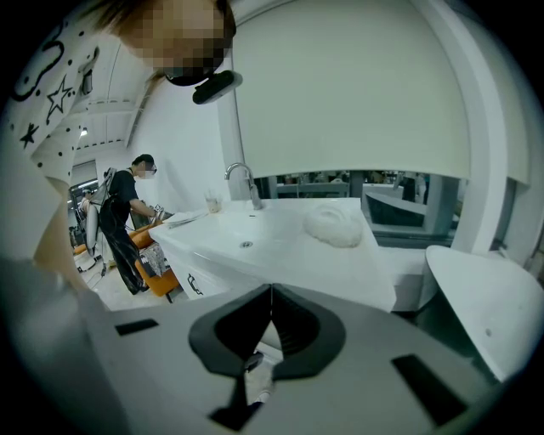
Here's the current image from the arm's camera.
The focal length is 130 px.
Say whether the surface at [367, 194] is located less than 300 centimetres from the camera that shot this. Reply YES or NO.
YES

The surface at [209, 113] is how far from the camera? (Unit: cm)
About 68.4 centimetres from the camera.

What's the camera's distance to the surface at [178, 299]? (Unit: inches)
Around 38.6 inches.

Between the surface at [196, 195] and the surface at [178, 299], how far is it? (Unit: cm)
Somewhere around 105.0 centimetres.

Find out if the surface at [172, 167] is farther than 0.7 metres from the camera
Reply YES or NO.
YES

